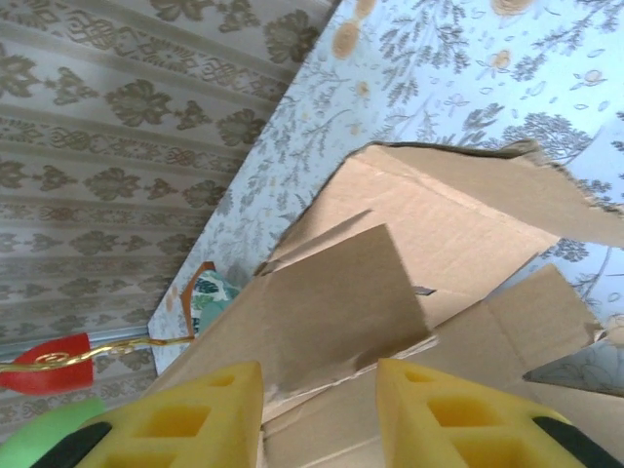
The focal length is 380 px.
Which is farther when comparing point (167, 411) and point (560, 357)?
point (560, 357)

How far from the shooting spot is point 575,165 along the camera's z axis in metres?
0.250

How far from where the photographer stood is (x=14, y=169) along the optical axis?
0.454m

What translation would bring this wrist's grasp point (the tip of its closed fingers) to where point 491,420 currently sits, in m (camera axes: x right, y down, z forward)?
(0.029, -0.003, -0.028)

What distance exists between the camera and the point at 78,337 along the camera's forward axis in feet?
1.912

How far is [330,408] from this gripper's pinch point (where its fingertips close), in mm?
258

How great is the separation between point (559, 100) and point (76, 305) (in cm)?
83.5

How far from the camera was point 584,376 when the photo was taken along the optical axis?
24.4 cm

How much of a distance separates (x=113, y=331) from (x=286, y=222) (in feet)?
2.083

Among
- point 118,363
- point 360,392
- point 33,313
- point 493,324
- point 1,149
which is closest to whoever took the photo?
point 493,324

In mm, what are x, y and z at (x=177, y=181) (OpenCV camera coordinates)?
(-208, -79, 577)

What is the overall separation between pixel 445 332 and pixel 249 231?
1.182 ft

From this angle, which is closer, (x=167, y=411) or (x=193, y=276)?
(x=167, y=411)

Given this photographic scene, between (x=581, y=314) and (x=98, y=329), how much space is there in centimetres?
92.8

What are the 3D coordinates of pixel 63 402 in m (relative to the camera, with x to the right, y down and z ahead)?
(-0.515, 0.346, 0.772)

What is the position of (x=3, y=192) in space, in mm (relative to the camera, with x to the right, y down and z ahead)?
(-393, -52, 474)

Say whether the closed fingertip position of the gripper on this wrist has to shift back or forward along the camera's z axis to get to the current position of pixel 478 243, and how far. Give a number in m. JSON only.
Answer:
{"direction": "forward", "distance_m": 0.082}

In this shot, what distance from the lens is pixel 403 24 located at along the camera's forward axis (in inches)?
14.05

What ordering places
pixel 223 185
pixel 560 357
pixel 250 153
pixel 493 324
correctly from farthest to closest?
pixel 223 185
pixel 250 153
pixel 493 324
pixel 560 357

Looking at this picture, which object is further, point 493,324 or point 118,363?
point 118,363

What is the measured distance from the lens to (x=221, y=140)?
54.4 cm

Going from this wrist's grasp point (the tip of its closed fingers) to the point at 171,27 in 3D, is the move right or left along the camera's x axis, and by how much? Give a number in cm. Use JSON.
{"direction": "left", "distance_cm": 15.0}

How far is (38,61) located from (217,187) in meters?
0.291

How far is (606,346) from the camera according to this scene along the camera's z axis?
0.775 feet

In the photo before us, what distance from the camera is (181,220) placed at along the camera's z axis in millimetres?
655

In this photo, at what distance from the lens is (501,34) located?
28.8 centimetres

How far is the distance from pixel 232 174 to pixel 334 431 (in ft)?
1.368
